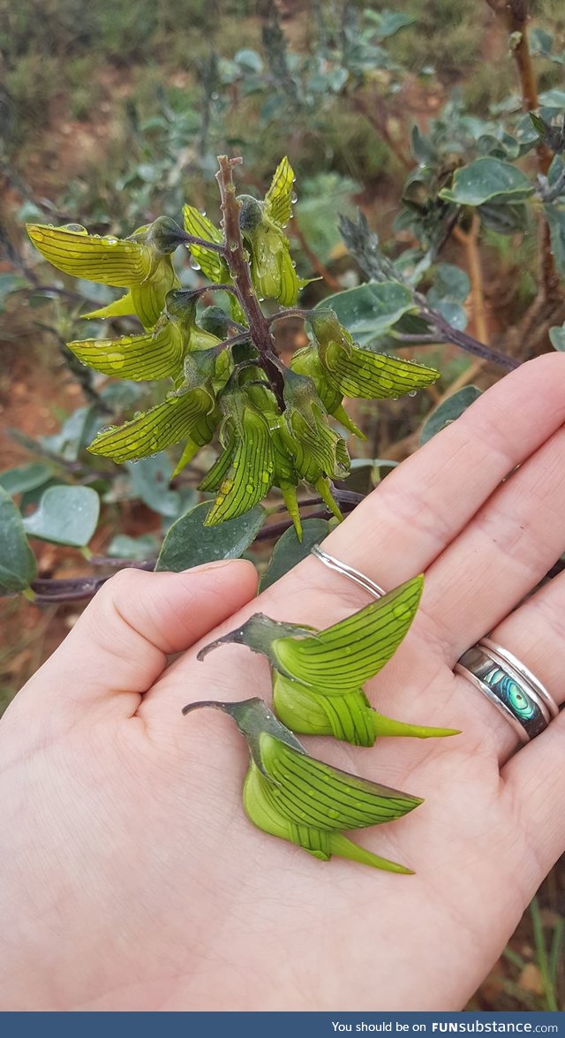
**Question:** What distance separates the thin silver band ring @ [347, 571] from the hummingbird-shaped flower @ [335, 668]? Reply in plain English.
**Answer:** Straight-line distance, the thin silver band ring @ [347, 571] to the hummingbird-shaped flower @ [335, 668]: 4.8 cm.

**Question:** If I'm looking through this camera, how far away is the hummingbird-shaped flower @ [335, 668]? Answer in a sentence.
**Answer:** The scene depth at the hummingbird-shaped flower @ [335, 668] is 22.0 cm.

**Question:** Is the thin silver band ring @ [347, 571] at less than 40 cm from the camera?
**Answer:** yes

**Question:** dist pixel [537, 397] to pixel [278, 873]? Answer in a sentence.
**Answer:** The real-world distance between pixel [537, 397] and pixel [278, 873] is approximately 12.4 cm.

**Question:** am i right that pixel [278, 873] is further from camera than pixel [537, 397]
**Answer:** no

